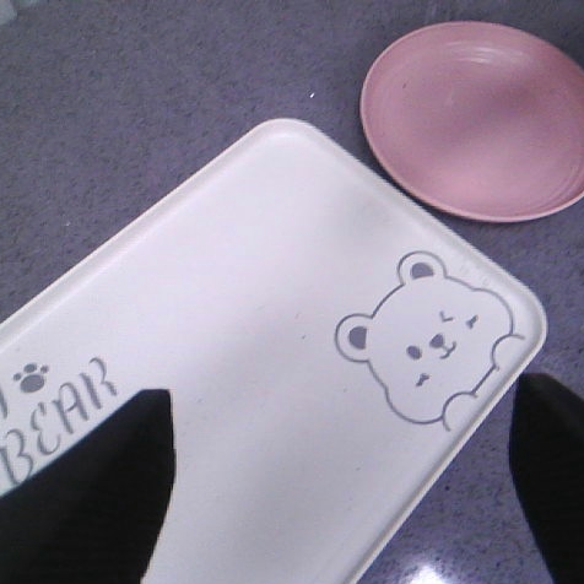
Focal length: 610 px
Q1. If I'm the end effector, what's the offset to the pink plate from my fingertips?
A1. Right by 5.0 inches / up by 0.0 inches / forward by 16.3 inches

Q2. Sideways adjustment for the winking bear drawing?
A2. Right by 2.6 inches

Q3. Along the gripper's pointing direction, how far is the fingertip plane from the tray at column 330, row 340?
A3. 10.5 inches

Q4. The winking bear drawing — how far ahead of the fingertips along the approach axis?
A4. 10.5 inches

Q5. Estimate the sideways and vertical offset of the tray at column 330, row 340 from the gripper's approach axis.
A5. Left by 0.1 inches / down by 5.0 inches

